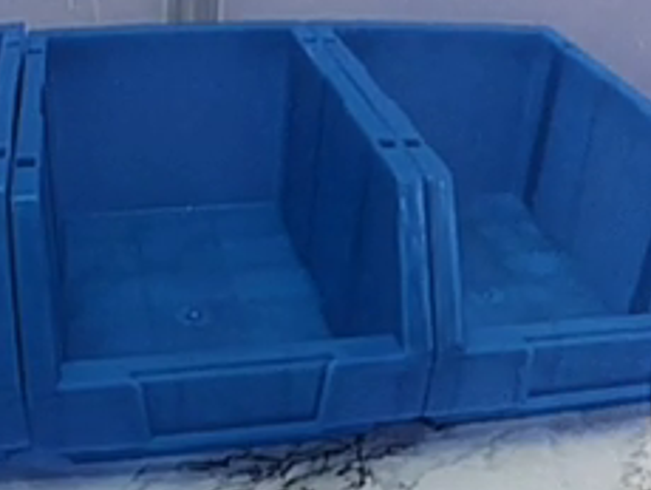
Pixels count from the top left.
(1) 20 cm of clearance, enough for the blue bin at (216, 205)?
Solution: Yes
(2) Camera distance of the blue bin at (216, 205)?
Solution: 0.551 m.
